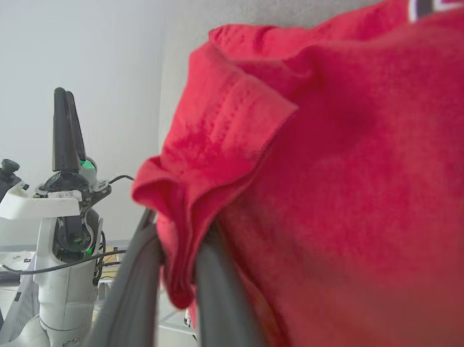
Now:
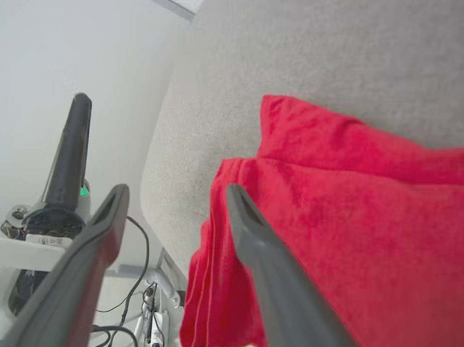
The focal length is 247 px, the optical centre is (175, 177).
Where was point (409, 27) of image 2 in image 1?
out of view
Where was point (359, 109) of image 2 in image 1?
[281, 17]
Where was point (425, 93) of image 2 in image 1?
out of view
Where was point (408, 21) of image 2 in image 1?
out of view
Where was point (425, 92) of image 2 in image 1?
out of view
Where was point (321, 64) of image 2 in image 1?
out of view
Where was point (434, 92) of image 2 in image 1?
out of view
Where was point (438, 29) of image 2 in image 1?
out of view
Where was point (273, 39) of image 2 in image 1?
out of view
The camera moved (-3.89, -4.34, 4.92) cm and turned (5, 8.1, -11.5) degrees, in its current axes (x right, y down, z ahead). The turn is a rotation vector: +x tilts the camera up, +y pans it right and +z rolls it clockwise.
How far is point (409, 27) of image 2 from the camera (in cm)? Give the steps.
Match in image 1: out of view, so can't triangulate
Estimated depth: about 12.7 cm
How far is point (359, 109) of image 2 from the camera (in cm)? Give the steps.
Match in image 1: (281, 17)
Lens distortion: small
Without the rotation = (281, 17) rotated by (-5, -8.1, 11.5) degrees = (263, 72)
Disparity in x = 263 - 359 = -96 px
Pixels from centre = 263 - 175 = 88 px
Depth = (focal length * move right - pixels from centre * move ahead) / disparity = (247 * (-3.89) - 88 * 4.92) / (-96) = (-960.83 - 432.96) / (-96) = -1393.79 / (-96) = 14.5 cm
